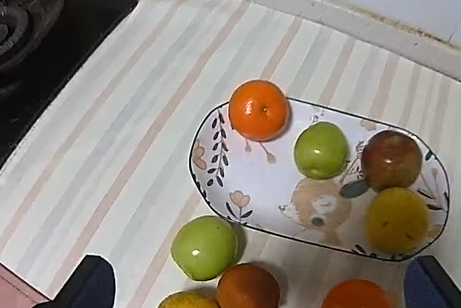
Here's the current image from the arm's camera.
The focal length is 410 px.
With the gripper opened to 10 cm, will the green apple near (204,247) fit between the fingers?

yes

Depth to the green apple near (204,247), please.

34.5 cm

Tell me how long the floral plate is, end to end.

27.8 cm

